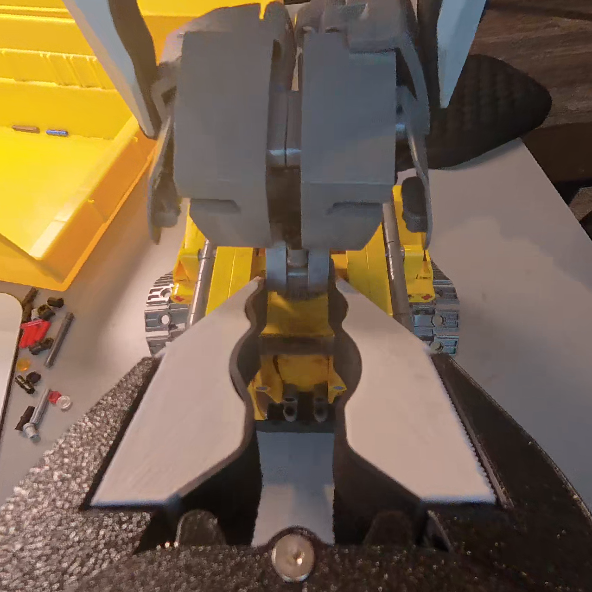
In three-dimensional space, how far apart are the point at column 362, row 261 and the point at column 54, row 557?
14.1 cm.

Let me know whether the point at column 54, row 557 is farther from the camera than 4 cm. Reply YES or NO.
YES.

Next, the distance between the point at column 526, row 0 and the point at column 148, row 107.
286.1 cm.

